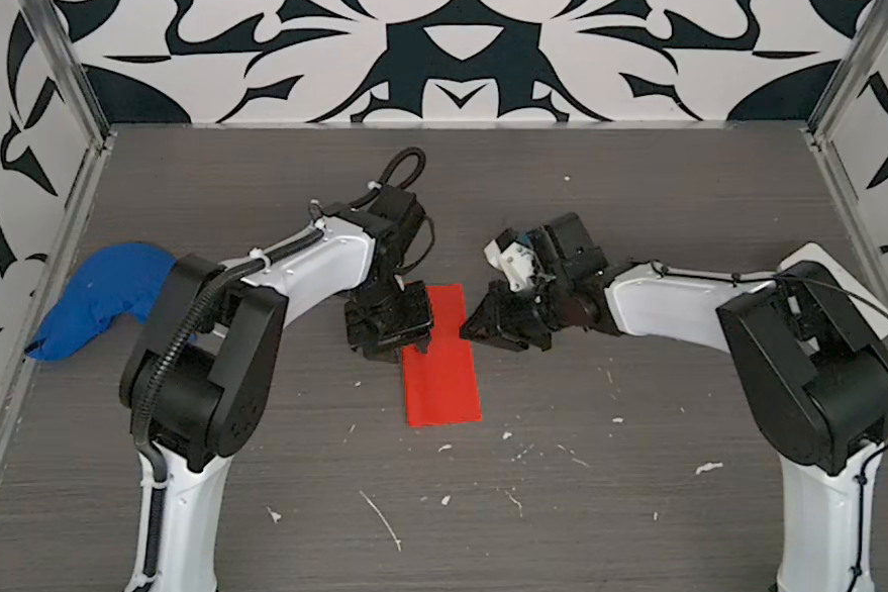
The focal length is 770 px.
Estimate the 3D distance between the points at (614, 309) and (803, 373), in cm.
22.0
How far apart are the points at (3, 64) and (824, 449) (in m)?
1.055
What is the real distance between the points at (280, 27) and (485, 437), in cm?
65.7
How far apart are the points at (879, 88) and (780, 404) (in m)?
0.805
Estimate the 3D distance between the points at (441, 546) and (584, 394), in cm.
25.0
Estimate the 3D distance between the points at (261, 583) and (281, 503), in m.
0.082
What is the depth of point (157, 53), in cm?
118.2
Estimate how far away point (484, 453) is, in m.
0.903
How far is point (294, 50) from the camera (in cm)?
118.4
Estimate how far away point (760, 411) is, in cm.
57.1
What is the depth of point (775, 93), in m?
1.237
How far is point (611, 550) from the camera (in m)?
0.839
